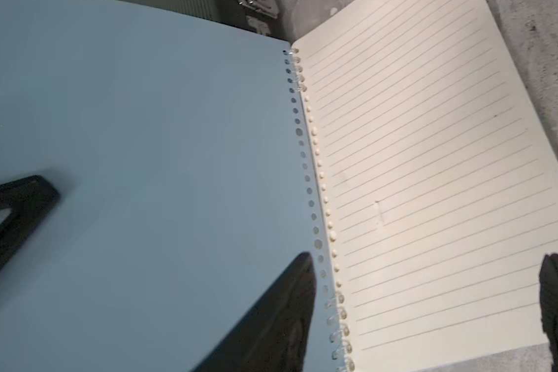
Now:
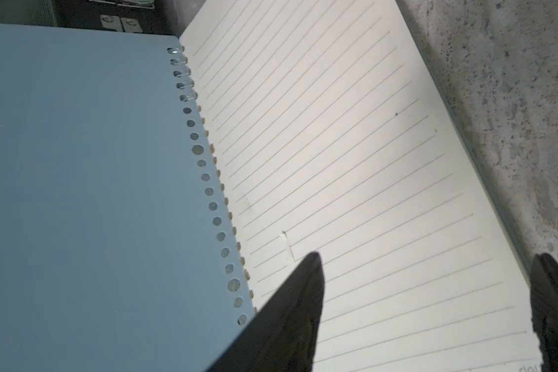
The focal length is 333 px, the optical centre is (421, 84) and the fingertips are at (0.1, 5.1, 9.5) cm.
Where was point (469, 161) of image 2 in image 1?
[552, 151]
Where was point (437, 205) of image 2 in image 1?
[523, 181]
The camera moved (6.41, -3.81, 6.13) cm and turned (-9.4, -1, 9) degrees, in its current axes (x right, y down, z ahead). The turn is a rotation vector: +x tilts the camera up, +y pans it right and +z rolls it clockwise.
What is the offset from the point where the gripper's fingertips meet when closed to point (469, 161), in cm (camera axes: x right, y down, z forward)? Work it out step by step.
Match in image 1: (552, 151)
Lens distortion: small
Corrected for the turn = (552, 151) rotated by (9.4, 1, -9) degrees = (561, 75)
Parallax in x = 561 - 469 = 92 px
Pixels from centre = 561 - 421 = 140 px
Depth = (focal length * move right - pixels from centre * move ahead) / parallax = (333 * 6.41 - 140 * 6.13) / 92 = (2134.53 - 858.2) / 92 = 1276.33 / 92 = 13.9 cm
Right of the camera ≈ 2.0 cm
Down from the camera ≈ 3.0 cm
From the fingertips = (right, down, depth) - fingertips = (2.0, 3.0, 13.9) - (0.1, 5.1, 9.5) = (1.9, -2.1, 4.4) cm
Between the fingers? no
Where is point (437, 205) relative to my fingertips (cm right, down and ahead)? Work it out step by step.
Match in image 1: (523, 181)
Lens distortion: small
Corrected for the turn = (523, 181) rotated by (9.4, 1, -9) degrees = (536, 108)
Parallax in x = 536 - 437 = 99 px
Pixels from centre = 536 - 421 = 115 px
Depth = (focal length * move right - pixels from centre * move ahead) / parallax = (333 * 6.41 - 115 * 6.13) / 99 = (2134.53 - 704.95) / 99 = 1429.58 / 99 = 14.4 cm
Right of the camera ≈ 0.7 cm
Down from the camera ≈ 4.9 cm
From the fingertips = (right, down, depth) - fingertips = (0.7, 4.9, 14.4) - (0.1, 5.1, 9.5) = (0.6, -0.2, 4.9) cm
Between the fingers? no
